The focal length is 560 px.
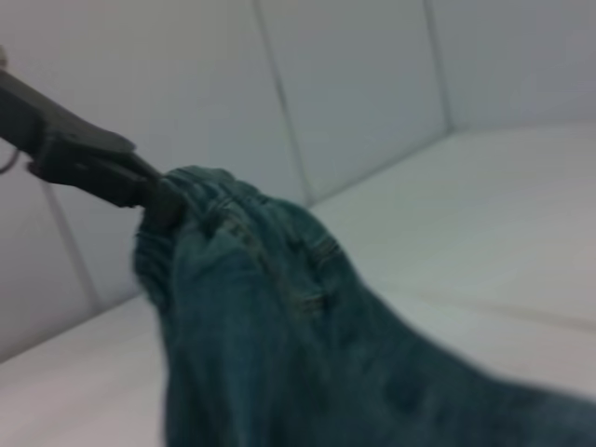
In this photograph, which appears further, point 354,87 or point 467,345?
point 354,87

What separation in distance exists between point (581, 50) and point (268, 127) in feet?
1.524

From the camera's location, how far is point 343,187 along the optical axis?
0.956 metres

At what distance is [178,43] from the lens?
766 millimetres

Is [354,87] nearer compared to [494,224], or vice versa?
[494,224]

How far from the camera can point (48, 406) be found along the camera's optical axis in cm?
55.0

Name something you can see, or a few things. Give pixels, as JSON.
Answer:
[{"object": "ruffled band", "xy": [200, 199]}]

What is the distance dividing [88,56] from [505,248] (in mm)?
544

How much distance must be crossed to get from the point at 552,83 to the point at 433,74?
8.19 inches

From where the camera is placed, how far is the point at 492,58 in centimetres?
91.5

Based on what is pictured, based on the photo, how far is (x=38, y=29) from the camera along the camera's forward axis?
676 millimetres

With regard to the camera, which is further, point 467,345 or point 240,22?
point 240,22

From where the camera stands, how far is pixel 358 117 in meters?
0.946

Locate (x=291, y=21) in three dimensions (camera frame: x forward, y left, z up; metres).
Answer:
(0.847, 0.018, 0.304)

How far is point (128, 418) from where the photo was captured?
0.484 metres

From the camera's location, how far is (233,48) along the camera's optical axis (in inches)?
31.85

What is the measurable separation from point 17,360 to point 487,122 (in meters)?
0.799

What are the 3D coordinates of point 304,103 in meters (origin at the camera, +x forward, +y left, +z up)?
(0.888, -0.001, 0.191)
